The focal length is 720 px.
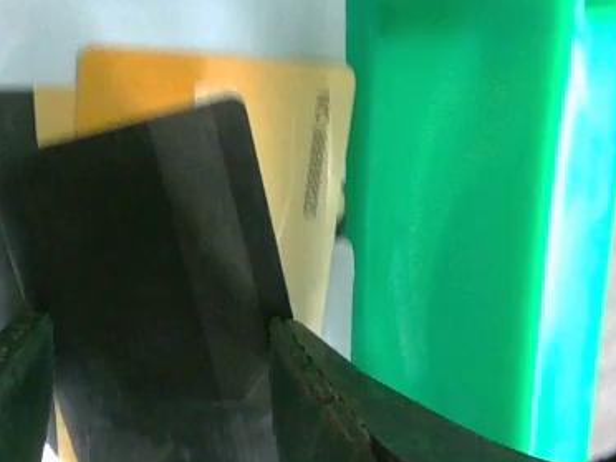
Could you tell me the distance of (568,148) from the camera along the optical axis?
9.3cm

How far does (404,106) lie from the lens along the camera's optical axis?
135 millimetres

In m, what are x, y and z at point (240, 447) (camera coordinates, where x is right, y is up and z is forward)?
(-0.014, -0.046, 0.151)

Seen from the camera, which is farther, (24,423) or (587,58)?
(24,423)

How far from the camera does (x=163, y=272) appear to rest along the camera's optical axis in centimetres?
13.9

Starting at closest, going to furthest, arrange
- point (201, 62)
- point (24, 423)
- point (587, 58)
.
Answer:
1. point (587, 58)
2. point (24, 423)
3. point (201, 62)

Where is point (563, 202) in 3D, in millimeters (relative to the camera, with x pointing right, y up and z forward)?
(30, 3, 94)

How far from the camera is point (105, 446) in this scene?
146mm

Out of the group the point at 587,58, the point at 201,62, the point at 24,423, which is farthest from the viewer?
the point at 201,62

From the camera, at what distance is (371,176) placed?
0.146 m

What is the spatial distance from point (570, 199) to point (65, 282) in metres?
0.090

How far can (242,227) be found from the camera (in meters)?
0.139

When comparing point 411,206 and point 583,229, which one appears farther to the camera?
point 411,206

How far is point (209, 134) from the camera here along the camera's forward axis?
0.134m

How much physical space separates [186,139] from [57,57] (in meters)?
0.028

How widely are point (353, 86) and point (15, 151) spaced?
0.065 meters

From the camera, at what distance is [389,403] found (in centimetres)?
9.9

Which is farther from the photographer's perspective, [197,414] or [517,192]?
[197,414]

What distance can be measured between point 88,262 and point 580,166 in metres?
0.087

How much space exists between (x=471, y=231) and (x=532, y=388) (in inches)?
0.97

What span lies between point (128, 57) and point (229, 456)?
8.5 centimetres

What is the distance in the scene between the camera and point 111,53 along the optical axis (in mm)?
128

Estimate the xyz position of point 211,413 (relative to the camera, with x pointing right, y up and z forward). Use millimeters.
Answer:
(-20, -38, 148)
